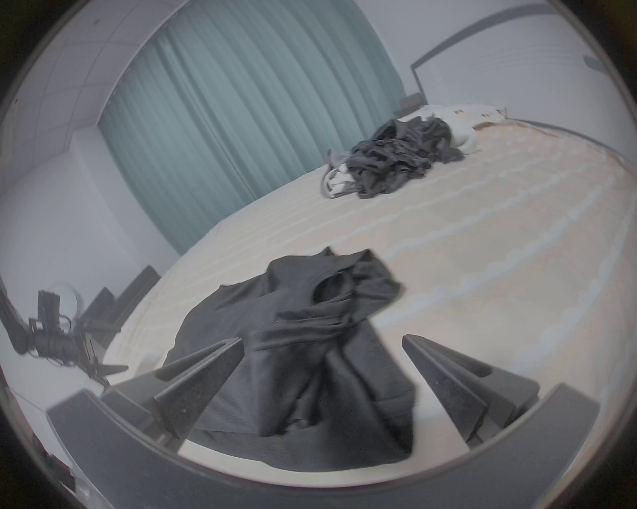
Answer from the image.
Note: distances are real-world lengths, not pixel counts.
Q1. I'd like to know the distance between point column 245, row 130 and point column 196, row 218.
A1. 116.6 cm

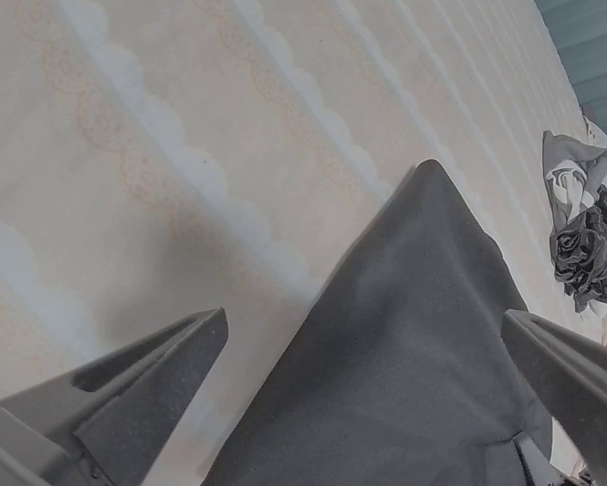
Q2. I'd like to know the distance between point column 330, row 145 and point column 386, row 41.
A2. 10.9 cm

